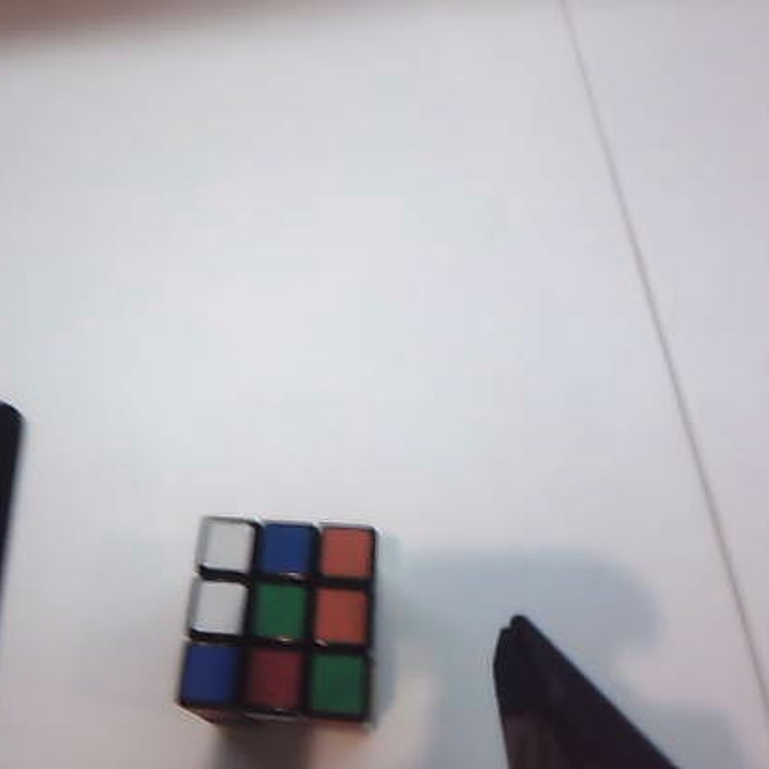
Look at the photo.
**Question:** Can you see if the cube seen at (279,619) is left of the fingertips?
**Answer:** No.

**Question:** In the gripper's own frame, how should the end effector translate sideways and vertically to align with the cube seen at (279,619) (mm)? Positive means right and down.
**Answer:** (12, 136)

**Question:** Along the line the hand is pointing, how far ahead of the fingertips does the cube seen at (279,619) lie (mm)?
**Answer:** 114

